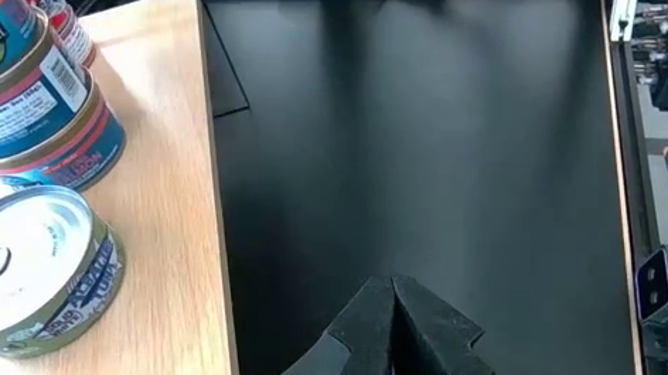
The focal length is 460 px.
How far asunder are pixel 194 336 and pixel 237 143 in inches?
12.44

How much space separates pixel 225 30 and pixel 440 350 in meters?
0.655

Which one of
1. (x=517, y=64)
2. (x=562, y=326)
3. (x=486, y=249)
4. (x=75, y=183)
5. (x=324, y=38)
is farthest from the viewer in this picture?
(x=324, y=38)

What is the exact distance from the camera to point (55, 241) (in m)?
0.233

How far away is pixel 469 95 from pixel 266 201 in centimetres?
24.2

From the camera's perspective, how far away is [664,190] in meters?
1.284

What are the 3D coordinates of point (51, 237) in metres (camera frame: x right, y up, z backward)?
(-0.143, -0.025, -0.235)

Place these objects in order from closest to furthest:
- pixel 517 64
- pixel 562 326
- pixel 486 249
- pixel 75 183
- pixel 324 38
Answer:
pixel 75 183 < pixel 562 326 < pixel 486 249 < pixel 517 64 < pixel 324 38

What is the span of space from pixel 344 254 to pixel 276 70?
280mm

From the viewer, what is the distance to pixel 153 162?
0.987 ft

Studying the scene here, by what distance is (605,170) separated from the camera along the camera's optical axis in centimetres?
40.4

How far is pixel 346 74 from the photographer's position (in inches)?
21.60

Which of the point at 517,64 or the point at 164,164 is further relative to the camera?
the point at 517,64

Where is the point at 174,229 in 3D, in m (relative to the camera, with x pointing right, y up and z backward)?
(-0.091, -0.024, -0.264)

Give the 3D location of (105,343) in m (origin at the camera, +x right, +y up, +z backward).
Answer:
(-0.114, -0.078, -0.227)

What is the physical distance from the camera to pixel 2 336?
20.8 centimetres

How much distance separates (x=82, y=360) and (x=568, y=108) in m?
0.459

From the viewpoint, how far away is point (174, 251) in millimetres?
255

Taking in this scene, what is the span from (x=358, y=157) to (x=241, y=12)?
1.113 feet

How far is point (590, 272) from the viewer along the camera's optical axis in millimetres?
351

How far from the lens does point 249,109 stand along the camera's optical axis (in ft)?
1.779

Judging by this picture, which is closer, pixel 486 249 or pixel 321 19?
pixel 486 249

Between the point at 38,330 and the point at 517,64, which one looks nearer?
the point at 38,330
